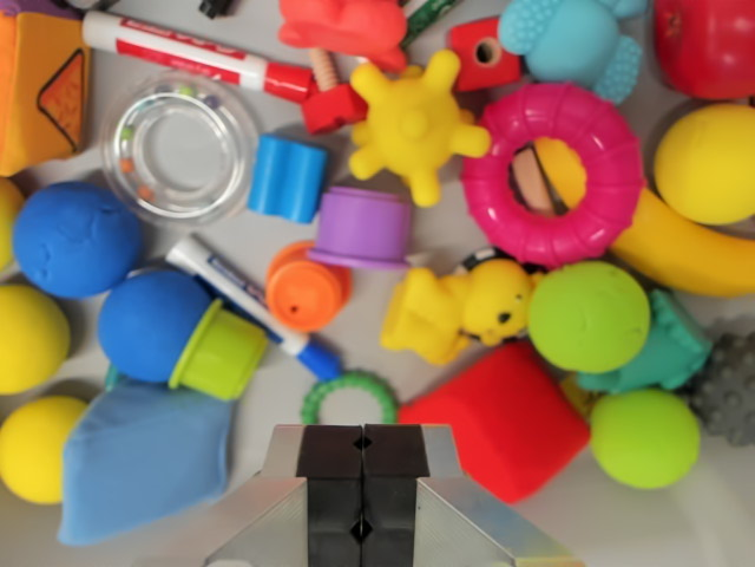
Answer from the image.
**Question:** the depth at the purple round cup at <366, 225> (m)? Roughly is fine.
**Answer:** About 0.30 m

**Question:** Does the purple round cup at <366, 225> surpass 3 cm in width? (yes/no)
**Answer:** Yes

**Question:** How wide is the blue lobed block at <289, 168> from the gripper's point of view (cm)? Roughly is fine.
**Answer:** About 4 cm

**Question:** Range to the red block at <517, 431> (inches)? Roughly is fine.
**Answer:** About 13 in

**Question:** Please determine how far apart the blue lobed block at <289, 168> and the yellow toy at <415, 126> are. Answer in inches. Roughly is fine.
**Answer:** About 3 in

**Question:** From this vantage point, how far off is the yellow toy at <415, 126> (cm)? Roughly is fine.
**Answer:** About 28 cm

